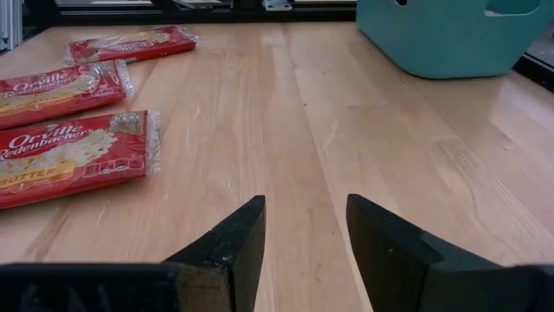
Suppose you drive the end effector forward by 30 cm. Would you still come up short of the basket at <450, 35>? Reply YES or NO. NO
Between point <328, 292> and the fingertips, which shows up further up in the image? the fingertips
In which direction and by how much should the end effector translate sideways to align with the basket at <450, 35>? right by 18.0 cm
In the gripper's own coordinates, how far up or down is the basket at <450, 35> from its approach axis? up by 7.5 cm
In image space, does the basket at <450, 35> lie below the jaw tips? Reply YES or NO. NO
